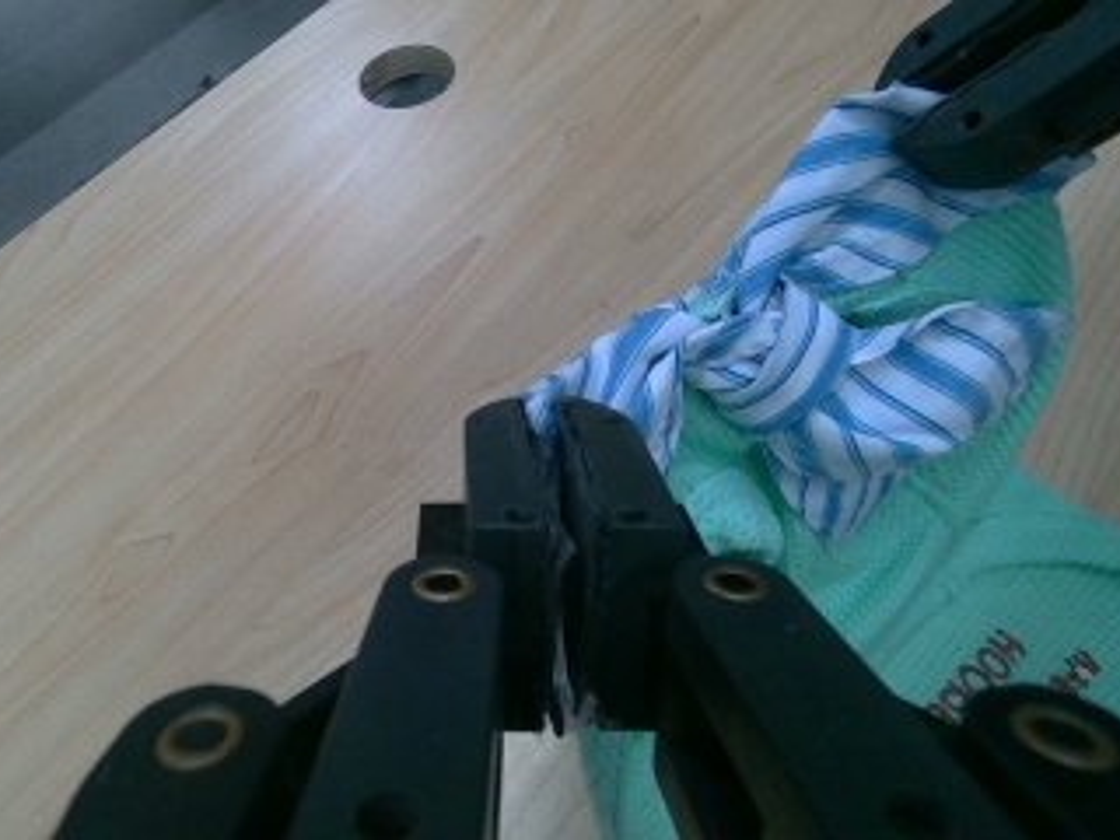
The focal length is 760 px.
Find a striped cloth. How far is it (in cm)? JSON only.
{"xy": [855, 400], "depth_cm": 11.5}
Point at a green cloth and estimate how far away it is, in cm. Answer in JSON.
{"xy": [985, 589], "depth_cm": 20.4}
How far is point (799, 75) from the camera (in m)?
0.345
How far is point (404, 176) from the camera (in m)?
0.345
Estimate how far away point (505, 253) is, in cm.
31.5
